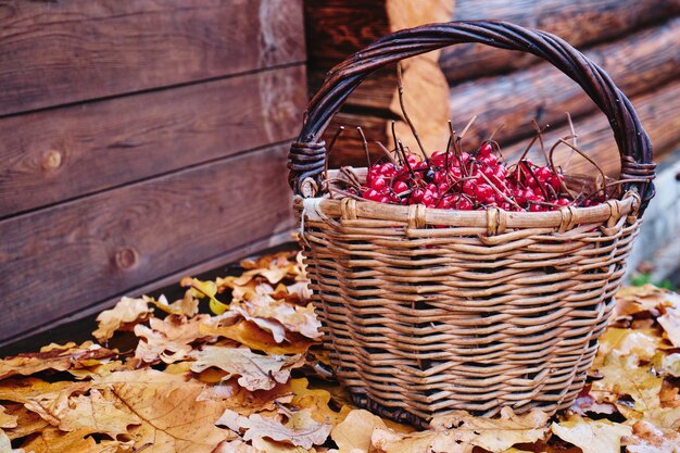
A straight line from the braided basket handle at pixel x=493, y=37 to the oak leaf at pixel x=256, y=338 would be thirty-one centimetres long.
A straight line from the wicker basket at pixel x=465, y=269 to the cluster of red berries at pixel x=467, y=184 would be eight centimetres long.
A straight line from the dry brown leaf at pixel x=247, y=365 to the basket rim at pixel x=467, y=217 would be twenty-one centimetres long.
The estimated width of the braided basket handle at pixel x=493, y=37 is twenty-one centimetres.
